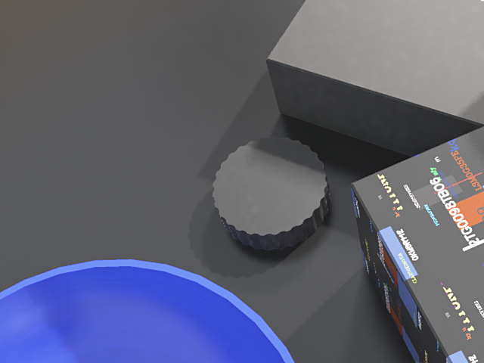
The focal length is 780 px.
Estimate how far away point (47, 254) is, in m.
0.385
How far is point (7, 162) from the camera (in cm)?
42.2
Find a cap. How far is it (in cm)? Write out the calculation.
Pixel: (271, 193)
Endpoints: (216, 209), (327, 177)
Span in the image = √((327 - 216)² + (209 - 177)²) = 116 px
Real span ≈ 5.3 cm
Distance = focal length · real span / span in the image = 780 · 5.3 / 116 = 35.6 cm
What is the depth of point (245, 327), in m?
0.303
